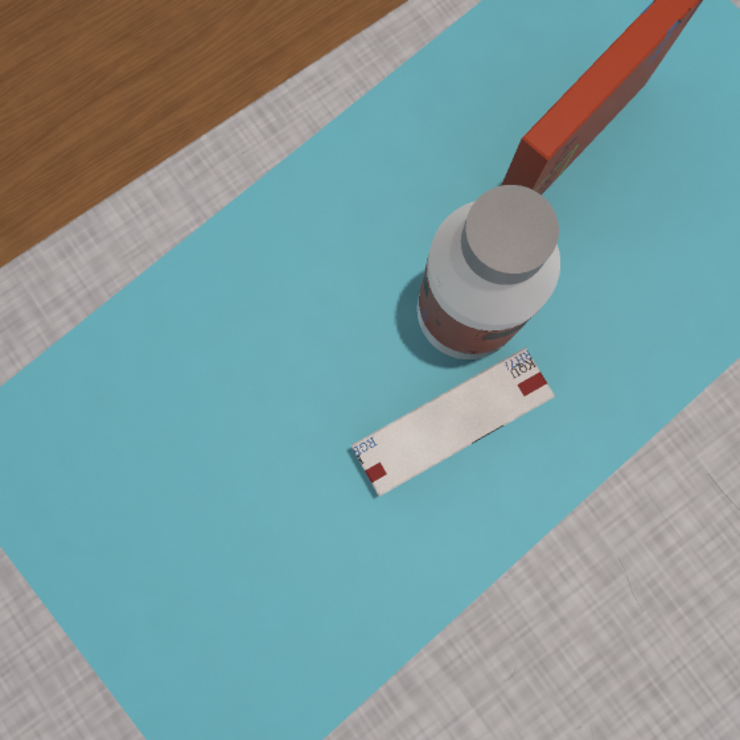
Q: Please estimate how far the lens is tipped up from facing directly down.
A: 9°
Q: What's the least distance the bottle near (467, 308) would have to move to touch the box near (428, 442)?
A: 6 millimeters
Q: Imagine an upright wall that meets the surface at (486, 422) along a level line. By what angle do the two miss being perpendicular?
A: 0°
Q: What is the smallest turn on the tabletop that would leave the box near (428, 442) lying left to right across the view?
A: 29°
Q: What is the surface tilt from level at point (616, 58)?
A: 0°
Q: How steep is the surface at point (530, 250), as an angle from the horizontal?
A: 0°
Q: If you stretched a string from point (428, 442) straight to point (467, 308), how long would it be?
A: 75 millimeters
